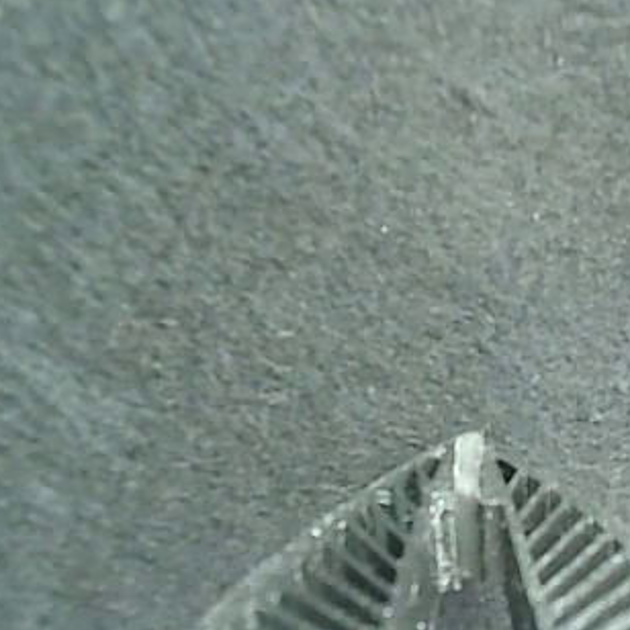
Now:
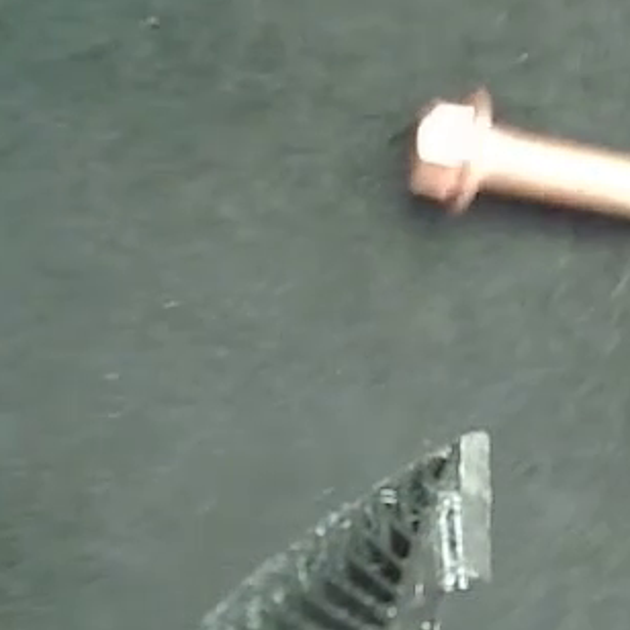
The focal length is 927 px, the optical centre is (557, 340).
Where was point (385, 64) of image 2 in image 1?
out of view
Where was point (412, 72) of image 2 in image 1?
out of view
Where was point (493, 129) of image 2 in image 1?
out of view
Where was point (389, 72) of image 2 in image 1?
out of view
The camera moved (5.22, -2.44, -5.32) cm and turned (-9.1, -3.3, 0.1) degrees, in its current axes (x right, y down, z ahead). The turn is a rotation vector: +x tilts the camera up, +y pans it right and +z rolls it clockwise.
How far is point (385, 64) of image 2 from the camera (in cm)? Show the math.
In image 1: out of view, so can't triangulate
Estimated depth ~ 15.2 cm
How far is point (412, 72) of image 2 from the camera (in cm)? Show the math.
In image 1: out of view, so can't triangulate
Estimated depth ~ 15.3 cm
